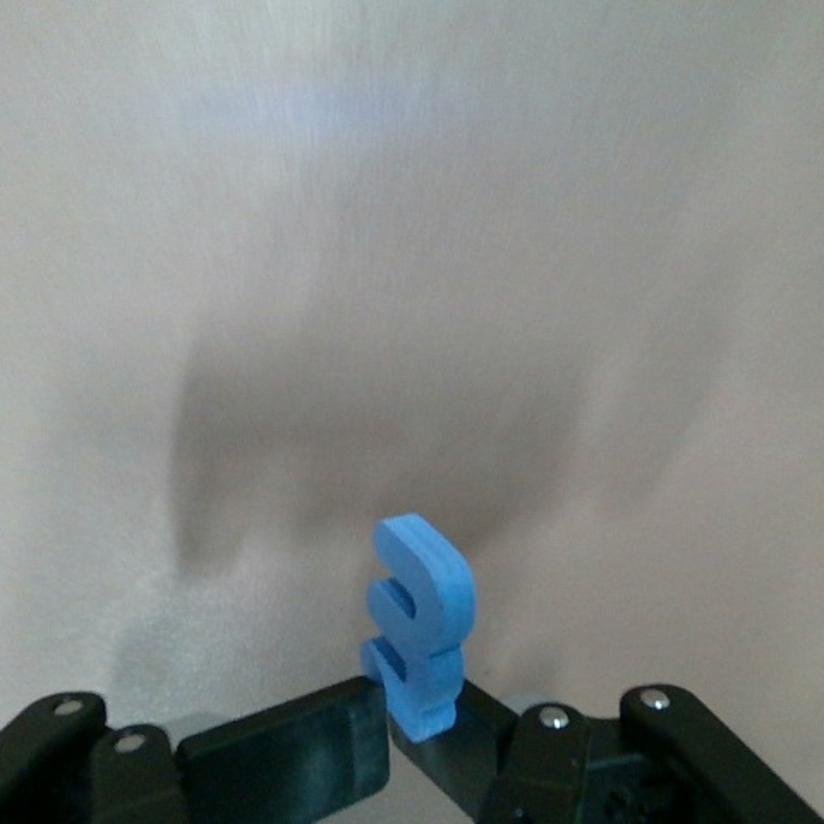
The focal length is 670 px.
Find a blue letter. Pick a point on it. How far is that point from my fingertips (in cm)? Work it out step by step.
Where the fingertips would meet: at (399, 656), depth ≈ 16.4 cm
Blue letter: at (424, 627), depth ≈ 12.4 cm
Forward = object depth - fingertip depth = 12.4 - 16.4 = -4.0 cm
Right of the fingertips ≈ 0.7 cm
Down from the fingertips ≈ -2.0 cm
Straight-line distance = √(forward² + right² + down²) = √((-4.0)² + 0.7² + (-2.0)²) = 4.5 cm
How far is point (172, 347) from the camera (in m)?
0.159
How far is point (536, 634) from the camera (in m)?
0.194
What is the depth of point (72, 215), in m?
0.149
